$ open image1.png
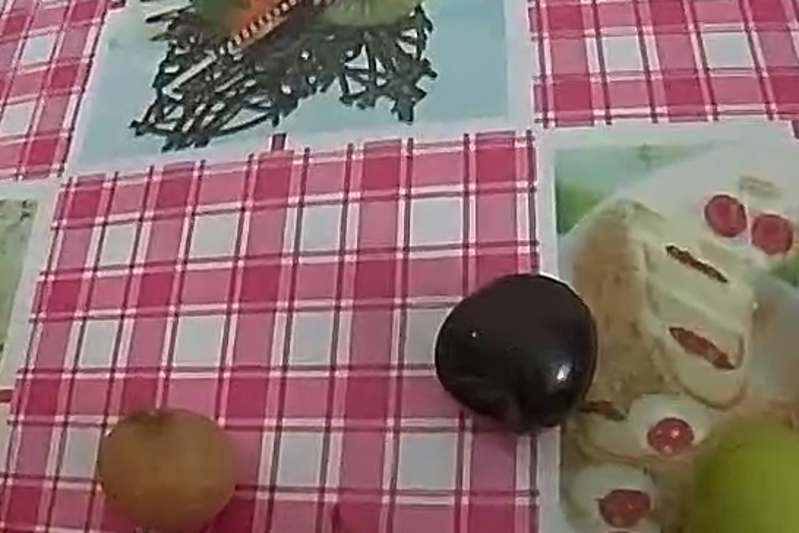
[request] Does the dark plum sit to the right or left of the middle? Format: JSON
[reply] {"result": "right"}
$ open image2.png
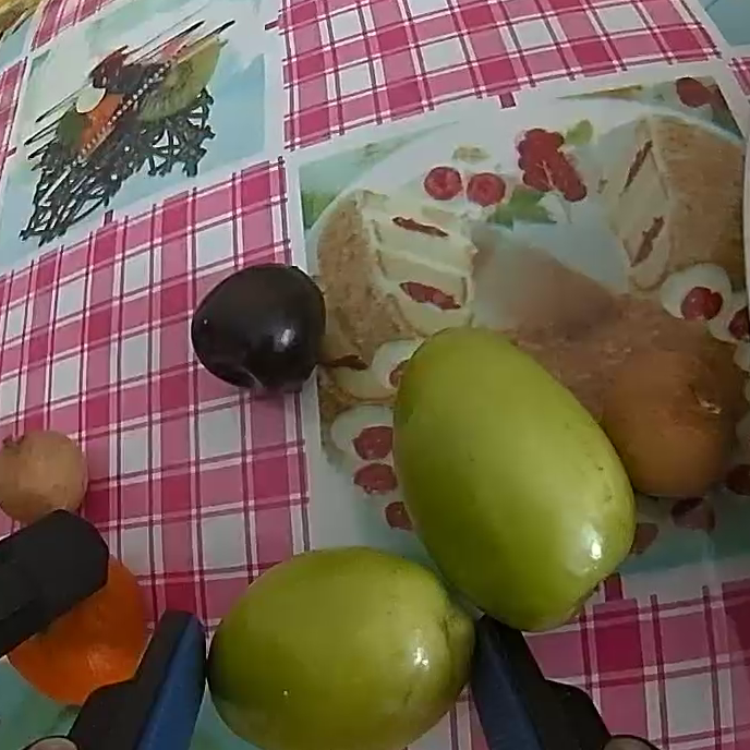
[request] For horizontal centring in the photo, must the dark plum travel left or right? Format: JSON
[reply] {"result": "right"}
